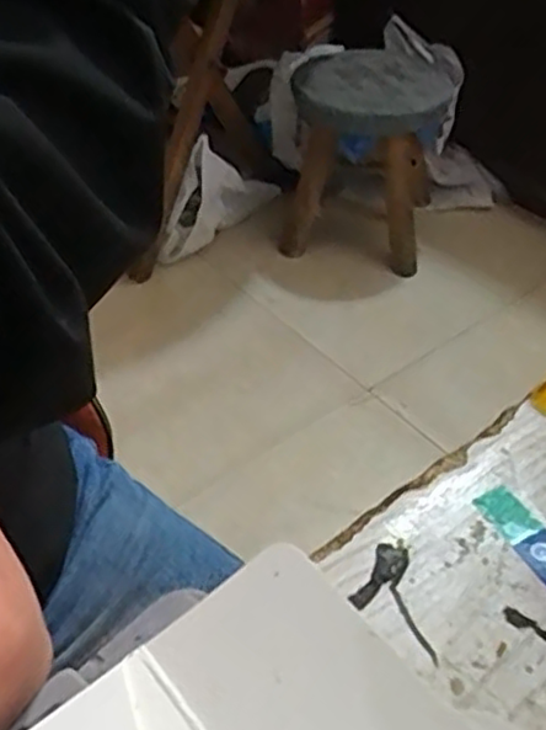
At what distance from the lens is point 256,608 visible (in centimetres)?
12.1

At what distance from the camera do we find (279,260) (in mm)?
1555

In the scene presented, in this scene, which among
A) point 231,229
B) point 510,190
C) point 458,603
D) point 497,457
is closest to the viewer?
point 458,603

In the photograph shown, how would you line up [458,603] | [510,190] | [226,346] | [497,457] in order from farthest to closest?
[510,190] → [226,346] → [497,457] → [458,603]

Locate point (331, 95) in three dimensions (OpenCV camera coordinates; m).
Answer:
(0.101, -0.466, 1.362)

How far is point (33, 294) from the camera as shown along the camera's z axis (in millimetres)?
175

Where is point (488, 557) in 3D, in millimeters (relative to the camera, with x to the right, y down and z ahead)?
(42, 38, 157)

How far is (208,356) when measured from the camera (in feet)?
4.407

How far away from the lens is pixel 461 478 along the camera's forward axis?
6.67 inches

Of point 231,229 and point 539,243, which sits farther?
point 539,243

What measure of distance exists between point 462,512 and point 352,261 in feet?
4.642

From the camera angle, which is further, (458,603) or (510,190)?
(510,190)

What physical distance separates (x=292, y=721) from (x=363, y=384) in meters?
1.189

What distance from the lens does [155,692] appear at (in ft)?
0.386

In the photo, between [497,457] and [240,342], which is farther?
[240,342]

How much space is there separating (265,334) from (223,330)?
7.5 cm

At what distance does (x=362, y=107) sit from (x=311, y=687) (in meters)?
1.326

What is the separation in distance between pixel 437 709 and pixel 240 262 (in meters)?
1.440

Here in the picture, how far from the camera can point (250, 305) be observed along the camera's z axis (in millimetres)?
1431

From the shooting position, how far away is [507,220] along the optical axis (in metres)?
1.749

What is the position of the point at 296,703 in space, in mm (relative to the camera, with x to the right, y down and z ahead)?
(3, 48, 113)

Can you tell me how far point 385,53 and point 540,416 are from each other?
146.8cm

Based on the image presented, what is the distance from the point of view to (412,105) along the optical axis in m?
1.404
